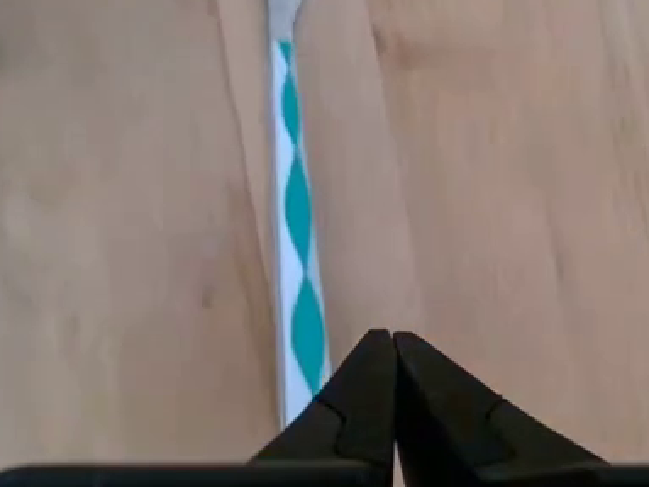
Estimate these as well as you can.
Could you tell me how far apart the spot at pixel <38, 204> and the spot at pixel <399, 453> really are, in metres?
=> roughly 0.120 metres
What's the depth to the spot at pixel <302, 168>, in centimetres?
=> roughly 16.1 centimetres
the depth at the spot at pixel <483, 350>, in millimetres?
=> roughly 170 millimetres
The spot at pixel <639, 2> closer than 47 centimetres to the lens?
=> yes
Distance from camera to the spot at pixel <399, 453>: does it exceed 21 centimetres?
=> no
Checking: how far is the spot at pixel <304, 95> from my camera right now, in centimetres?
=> roughly 16.9 centimetres
